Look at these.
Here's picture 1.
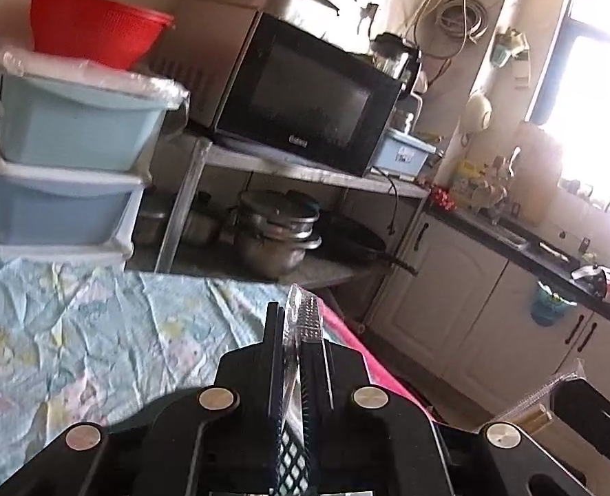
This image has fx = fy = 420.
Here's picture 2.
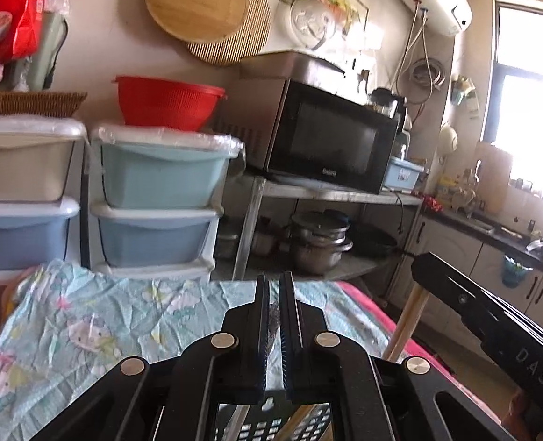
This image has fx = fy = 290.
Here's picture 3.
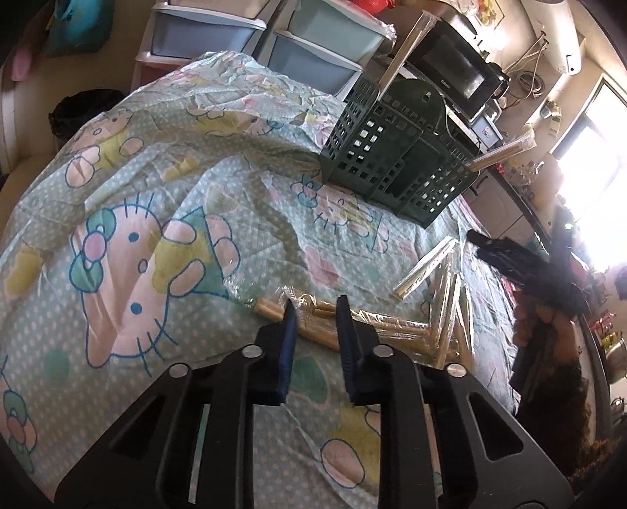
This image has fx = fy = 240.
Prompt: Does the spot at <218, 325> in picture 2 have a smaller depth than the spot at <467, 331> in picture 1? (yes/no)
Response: Yes

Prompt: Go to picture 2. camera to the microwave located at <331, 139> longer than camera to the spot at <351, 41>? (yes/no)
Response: No

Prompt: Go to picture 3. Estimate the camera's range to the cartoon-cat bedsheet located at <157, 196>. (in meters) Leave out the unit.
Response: 0.137

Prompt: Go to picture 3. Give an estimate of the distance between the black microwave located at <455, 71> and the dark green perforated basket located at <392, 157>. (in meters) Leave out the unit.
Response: 0.805

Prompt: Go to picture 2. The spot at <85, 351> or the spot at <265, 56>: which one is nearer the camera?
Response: spot at <85, 351>

